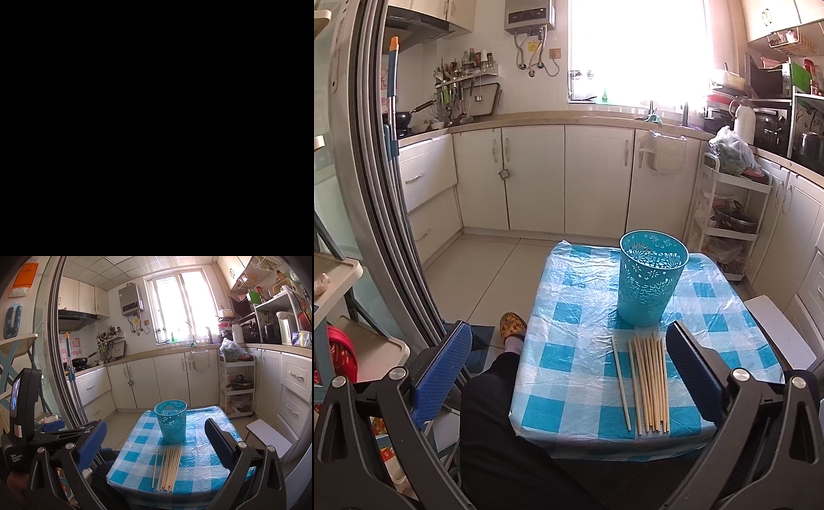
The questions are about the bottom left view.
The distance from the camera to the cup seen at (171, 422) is 420 millimetres.
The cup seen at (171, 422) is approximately 109 millimetres in width.
